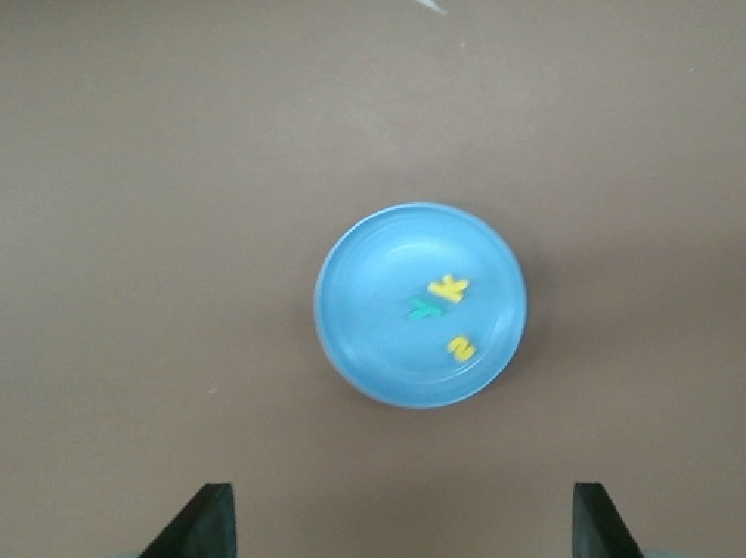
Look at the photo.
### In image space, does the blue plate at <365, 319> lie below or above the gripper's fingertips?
above

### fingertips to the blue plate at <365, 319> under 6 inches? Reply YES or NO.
NO

